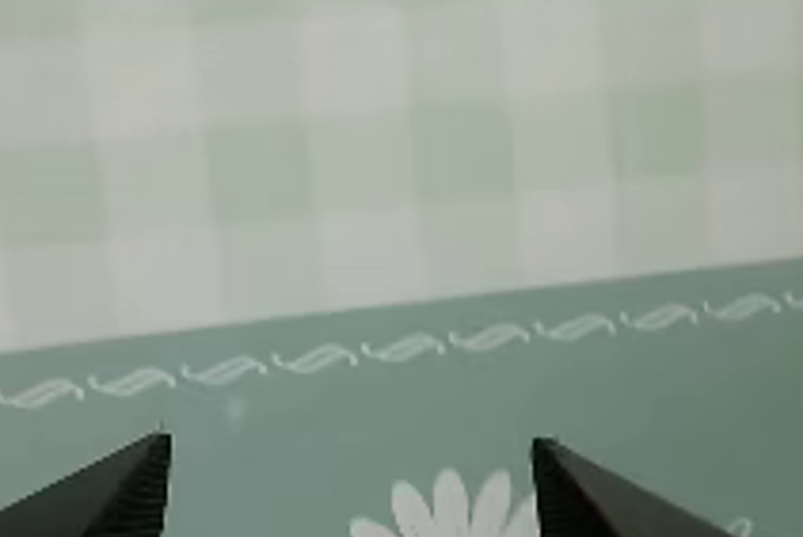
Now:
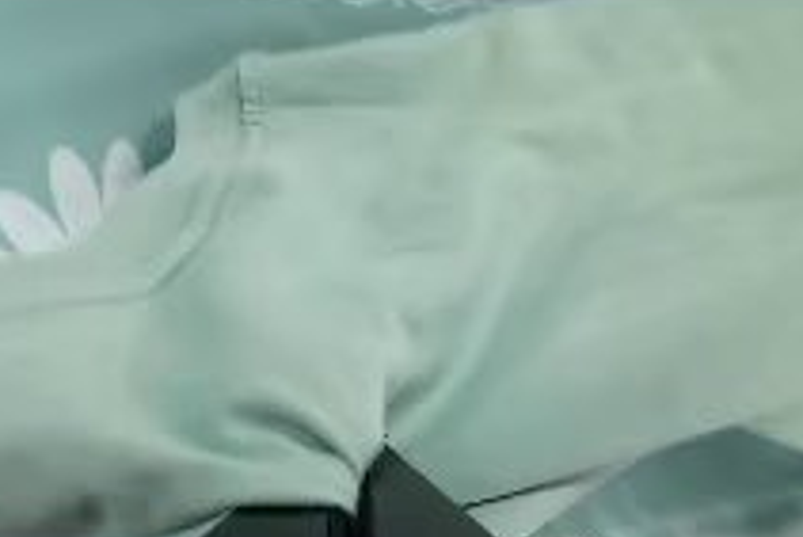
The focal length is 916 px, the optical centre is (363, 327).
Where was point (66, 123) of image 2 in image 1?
[405, 469]
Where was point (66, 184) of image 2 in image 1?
[408, 516]
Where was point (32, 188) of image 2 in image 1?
[382, 523]
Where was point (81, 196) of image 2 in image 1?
[420, 524]
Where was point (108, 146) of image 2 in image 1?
[438, 481]
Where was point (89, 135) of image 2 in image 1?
[423, 474]
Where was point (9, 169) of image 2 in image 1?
[365, 511]
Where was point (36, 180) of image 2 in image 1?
[385, 517]
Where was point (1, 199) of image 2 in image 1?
[361, 535]
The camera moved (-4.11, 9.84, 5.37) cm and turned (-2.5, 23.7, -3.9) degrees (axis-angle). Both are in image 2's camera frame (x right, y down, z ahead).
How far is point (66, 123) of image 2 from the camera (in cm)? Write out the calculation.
Match in image 1: (405, 469)
Lens distortion: small
With the camera's turn undone = (405, 469) rotated by (2.5, -23.7, 3.9) degrees = (2, 426)
Disparity in y = 426 − 123 = 303 px
Pixels from centre = 426 − 327 = 99 px
Depth = (focal length × move down − pixels from centre × move ahead) / disparity = (916 × 9.84 − 99 × 5.37) / 303 = (9013.44 − 531.63) / 303 = 8481.81 / 303 = 28.0 cm
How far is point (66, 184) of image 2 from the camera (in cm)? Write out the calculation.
Match in image 1: (408, 516)
Lens distortion: small
With the camera's turn undone = (408, 516) rotated by (2.5, -23.7, 3.9) degrees = (2, 475)
Disparity in y = 475 − 184 = 291 px
Pixels from centre = 475 − 327 = 148 px
Depth = (focal length × move down − pixels from centre × move ahead) / disparity = (916 × 9.84 − 148 × 5.37) / 291 = (9013.44 − 794.76) / 291 = 8218.68 / 291 = 28.2 cm
